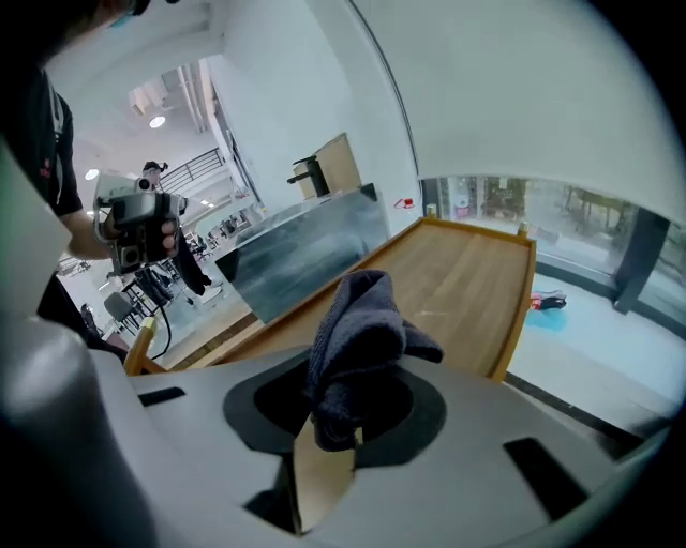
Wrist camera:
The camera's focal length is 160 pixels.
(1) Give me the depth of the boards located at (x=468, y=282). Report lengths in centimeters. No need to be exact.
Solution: 22
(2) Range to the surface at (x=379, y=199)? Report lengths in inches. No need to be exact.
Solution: 21
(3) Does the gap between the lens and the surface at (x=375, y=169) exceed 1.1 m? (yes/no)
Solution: No.
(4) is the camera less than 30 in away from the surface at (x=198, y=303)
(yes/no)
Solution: No.
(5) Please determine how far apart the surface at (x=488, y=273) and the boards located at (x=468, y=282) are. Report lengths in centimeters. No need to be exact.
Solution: 4
